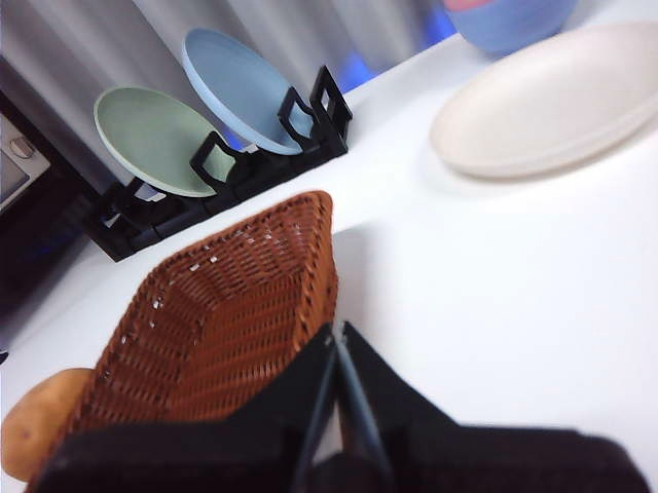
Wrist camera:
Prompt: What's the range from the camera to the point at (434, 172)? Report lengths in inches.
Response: Approximately 17.2 inches

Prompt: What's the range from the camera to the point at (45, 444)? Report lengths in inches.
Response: Approximately 13.7 inches

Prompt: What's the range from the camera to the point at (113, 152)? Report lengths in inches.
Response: Approximately 22.4 inches

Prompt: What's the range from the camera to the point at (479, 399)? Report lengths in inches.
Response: Approximately 9.6 inches

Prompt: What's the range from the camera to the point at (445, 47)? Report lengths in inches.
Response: Approximately 26.9 inches

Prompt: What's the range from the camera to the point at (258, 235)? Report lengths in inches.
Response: Approximately 15.7 inches

